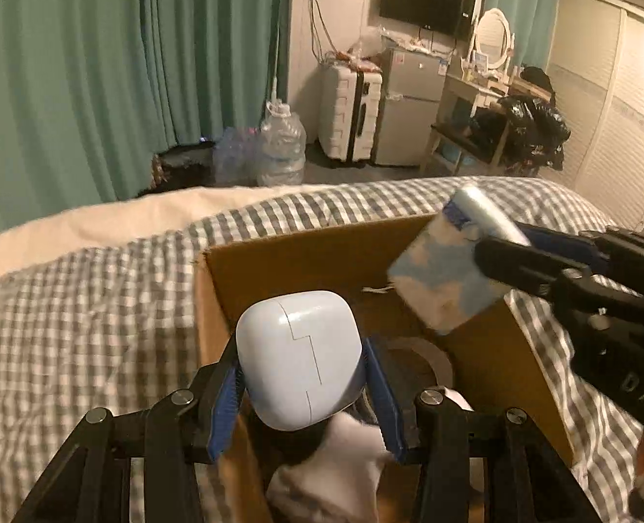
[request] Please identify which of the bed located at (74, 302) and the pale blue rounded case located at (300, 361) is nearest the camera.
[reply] the pale blue rounded case
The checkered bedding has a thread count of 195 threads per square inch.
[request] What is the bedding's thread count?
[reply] The bedding's thread count is 195 threads per square inch.
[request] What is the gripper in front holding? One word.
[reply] Case
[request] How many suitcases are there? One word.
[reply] One
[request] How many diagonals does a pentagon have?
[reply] A pentagon has five diagonals.
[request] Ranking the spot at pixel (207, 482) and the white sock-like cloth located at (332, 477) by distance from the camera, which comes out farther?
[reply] the spot at pixel (207, 482)
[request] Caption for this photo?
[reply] Robot grippers over a bedroom box
